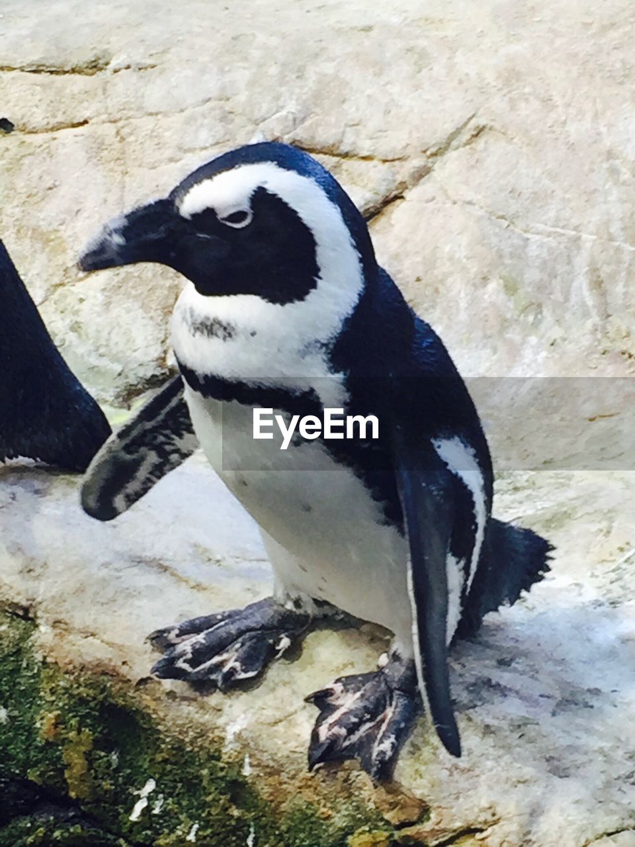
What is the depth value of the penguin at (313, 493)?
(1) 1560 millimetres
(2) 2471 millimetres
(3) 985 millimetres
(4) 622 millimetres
3
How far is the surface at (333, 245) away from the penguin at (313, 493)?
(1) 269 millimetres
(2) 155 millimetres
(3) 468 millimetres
2
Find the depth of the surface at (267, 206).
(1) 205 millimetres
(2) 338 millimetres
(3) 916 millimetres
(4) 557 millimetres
3
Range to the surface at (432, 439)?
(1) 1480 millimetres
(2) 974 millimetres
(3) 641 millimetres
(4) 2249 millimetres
2
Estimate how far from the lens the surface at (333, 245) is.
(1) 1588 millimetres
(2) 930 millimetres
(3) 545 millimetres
2
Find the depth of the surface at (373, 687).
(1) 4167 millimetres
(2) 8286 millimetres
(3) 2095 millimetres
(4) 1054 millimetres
4
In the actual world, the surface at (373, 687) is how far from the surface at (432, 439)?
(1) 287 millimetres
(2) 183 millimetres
2
